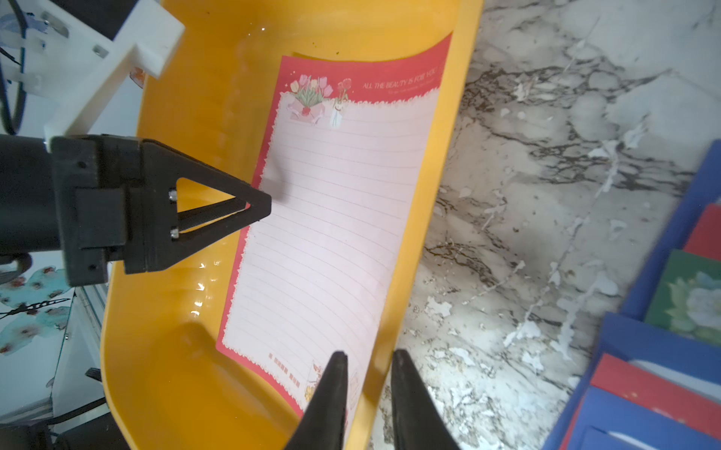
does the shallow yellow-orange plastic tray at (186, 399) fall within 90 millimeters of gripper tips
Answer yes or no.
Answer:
no
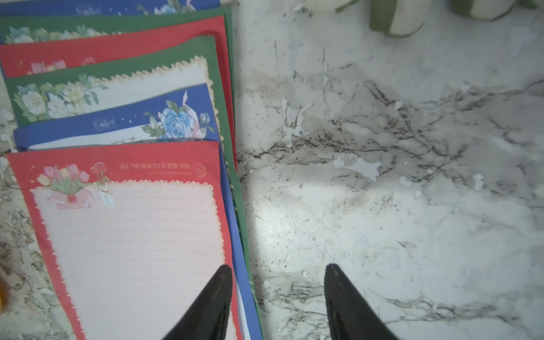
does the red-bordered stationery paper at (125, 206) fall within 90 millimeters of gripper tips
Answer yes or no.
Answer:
no
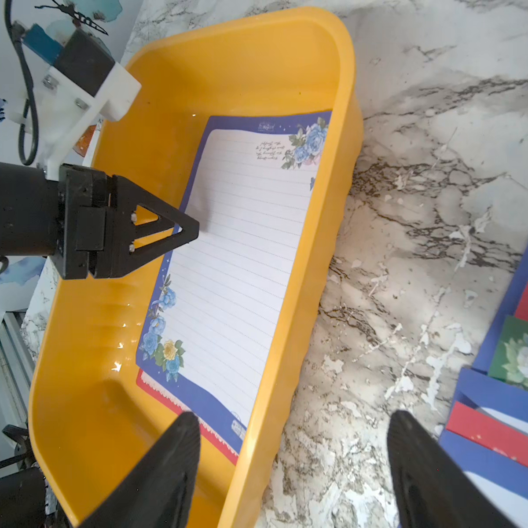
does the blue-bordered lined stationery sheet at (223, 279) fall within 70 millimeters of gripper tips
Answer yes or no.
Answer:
no
